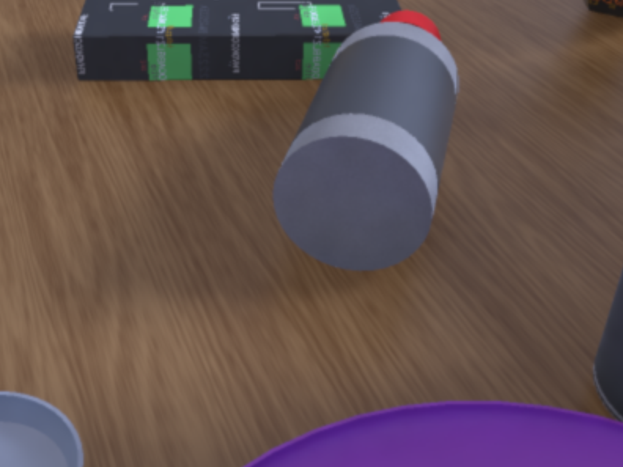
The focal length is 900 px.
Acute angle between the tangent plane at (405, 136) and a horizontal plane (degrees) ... 32
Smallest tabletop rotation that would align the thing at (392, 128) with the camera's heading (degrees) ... 11
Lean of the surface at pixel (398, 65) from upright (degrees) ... 79
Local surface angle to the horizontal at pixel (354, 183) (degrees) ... 90
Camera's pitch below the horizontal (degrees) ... 37
